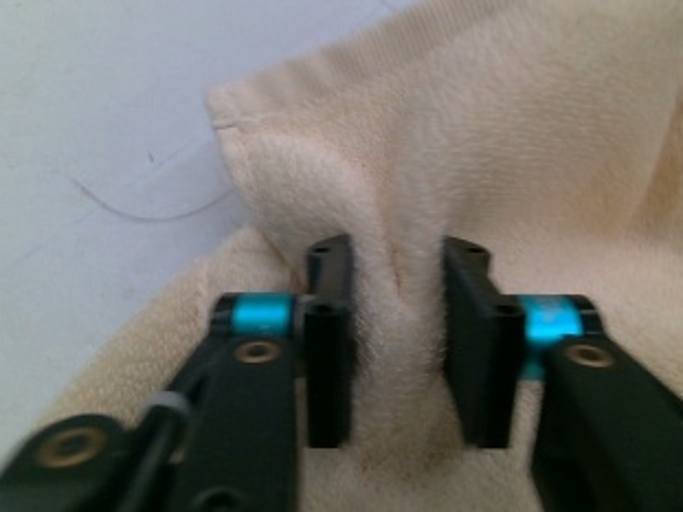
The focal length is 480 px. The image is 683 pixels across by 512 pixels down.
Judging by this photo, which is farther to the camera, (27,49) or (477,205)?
(27,49)

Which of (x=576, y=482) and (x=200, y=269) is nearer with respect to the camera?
(x=576, y=482)

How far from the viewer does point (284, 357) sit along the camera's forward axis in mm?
70

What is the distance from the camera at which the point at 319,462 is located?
93mm

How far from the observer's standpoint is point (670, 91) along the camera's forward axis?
12.2 cm

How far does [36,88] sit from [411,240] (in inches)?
5.83

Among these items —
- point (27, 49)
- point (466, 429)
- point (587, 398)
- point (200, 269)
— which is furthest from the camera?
point (27, 49)

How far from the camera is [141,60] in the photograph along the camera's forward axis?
177 mm

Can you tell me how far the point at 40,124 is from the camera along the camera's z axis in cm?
16.0

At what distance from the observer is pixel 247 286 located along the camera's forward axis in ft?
0.37

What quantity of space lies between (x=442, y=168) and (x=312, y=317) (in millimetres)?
54

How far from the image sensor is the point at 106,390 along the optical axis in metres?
0.09

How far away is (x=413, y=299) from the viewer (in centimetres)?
9.9

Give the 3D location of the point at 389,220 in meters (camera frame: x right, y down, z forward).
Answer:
(0.011, -0.008, 0.111)

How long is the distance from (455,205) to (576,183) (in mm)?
36

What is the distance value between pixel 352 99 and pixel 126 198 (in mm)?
76

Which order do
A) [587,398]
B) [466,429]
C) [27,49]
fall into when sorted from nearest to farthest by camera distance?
[587,398]
[466,429]
[27,49]

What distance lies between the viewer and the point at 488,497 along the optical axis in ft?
0.30

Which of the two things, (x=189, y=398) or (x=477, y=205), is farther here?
(x=477, y=205)

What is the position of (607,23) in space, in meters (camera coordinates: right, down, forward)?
(0.064, -0.056, 0.113)

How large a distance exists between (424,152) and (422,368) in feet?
0.16

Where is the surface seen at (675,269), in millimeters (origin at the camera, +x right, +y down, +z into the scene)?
(94, 4, 132)

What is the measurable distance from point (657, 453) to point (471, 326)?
34 millimetres
